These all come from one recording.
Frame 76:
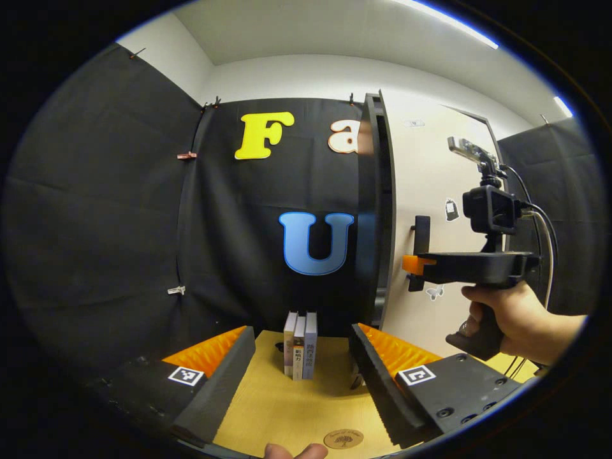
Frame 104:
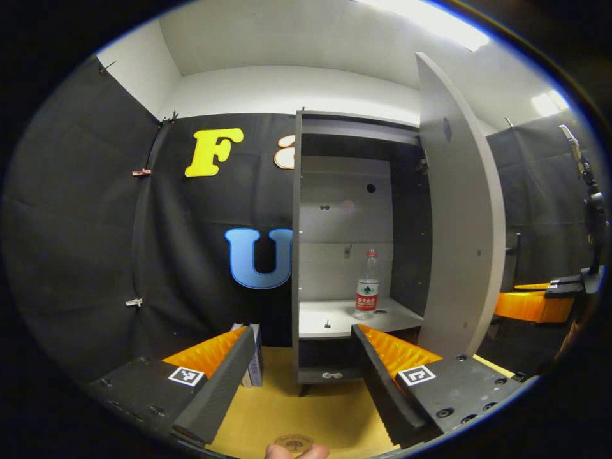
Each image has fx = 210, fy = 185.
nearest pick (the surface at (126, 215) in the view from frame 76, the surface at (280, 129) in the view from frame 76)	the surface at (126, 215) in the view from frame 76
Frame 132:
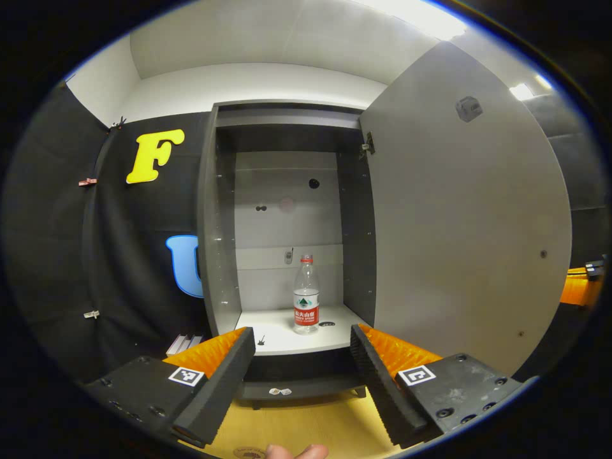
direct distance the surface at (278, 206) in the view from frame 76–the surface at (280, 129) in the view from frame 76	446 mm
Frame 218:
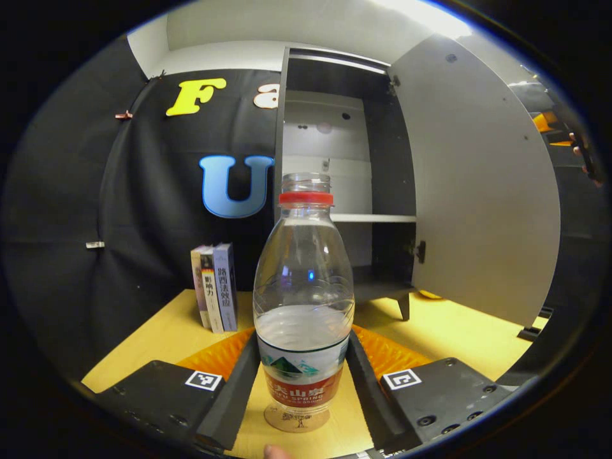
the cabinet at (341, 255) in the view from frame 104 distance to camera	721 mm
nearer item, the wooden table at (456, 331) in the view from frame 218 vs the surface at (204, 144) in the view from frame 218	the wooden table at (456, 331) in the view from frame 218
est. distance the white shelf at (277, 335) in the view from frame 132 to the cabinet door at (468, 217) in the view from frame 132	490 mm
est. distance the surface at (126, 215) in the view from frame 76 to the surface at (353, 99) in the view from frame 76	1229 mm
